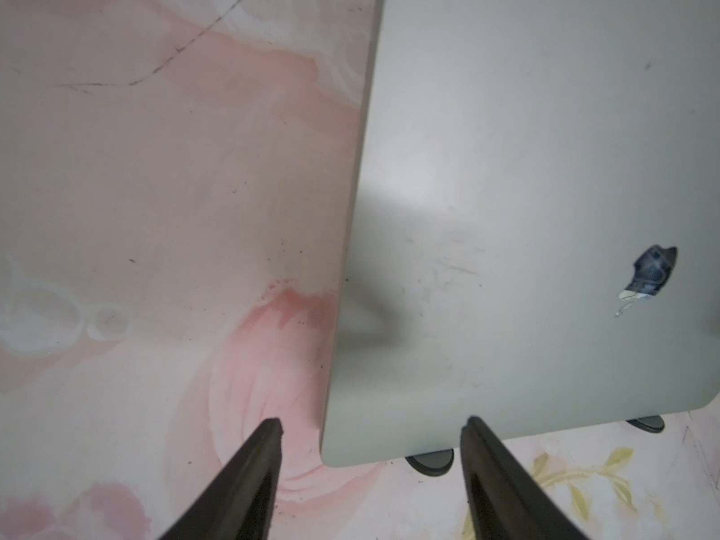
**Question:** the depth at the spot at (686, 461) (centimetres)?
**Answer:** Estimated at 23.7 centimetres.

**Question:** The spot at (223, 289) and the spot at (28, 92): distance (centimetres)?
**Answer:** Somewhere around 12.2 centimetres.

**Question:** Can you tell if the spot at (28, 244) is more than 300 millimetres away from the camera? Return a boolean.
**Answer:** False

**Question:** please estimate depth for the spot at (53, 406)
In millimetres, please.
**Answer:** That's 140 millimetres.

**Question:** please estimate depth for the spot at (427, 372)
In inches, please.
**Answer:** It's about 5.3 inches away.

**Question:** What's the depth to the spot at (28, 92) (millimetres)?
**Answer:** The spot at (28, 92) sits about 145 millimetres away.

